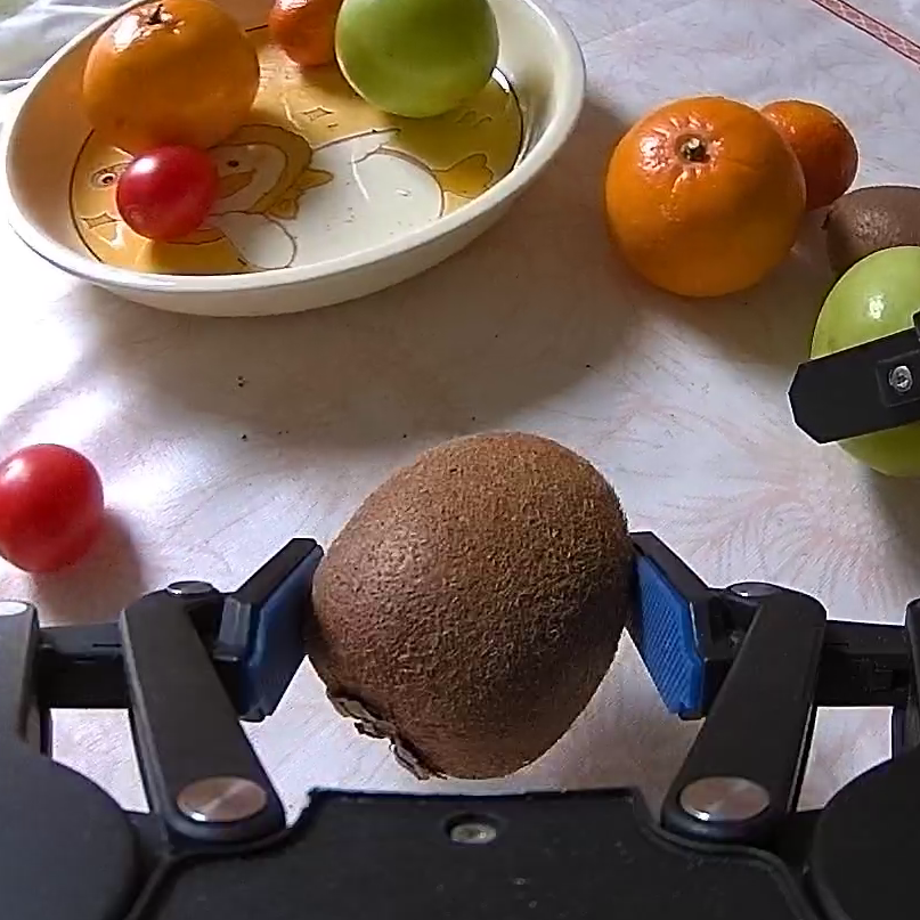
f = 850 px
Of the two ends of the x-interval covering the red tomato at (40,499) and the apple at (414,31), which, left or right, is set by the red tomato at (40,499)?
left
If the photo were cut vertically halfway between the apple and the red tomato at (40,499), would the apple be on the right or left piece?
right
For an observer way out past the brown kiwi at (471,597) and the red tomato at (40,499), facing the camera, which would be the background object, the red tomato at (40,499) or the brown kiwi?
the brown kiwi
If y coordinates were measured upward from the bottom edge of the photo, which of the apple or the brown kiwi would have the larger y?
the apple
Which of the brown kiwi or the red tomato at (40,499) would a ball rolled straight from the camera at constant speed hit first, if aimed at each in turn?
the brown kiwi
